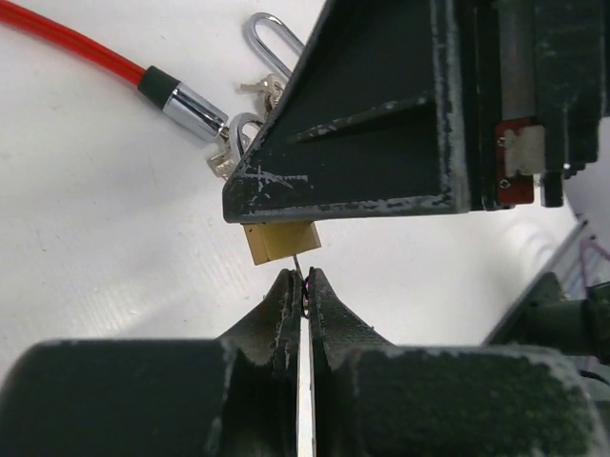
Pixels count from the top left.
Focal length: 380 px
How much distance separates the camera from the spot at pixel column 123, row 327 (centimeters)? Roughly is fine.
22 cm

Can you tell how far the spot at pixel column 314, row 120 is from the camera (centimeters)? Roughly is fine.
10 cm

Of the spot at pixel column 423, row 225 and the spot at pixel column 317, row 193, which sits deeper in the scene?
The spot at pixel column 423, row 225

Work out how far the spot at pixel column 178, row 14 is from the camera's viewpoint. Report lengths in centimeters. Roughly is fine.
29 cm

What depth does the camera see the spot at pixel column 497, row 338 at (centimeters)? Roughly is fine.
41 cm

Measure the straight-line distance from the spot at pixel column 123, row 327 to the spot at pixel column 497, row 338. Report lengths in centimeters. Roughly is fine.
38 cm

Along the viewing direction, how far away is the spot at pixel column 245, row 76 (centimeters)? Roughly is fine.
32 cm

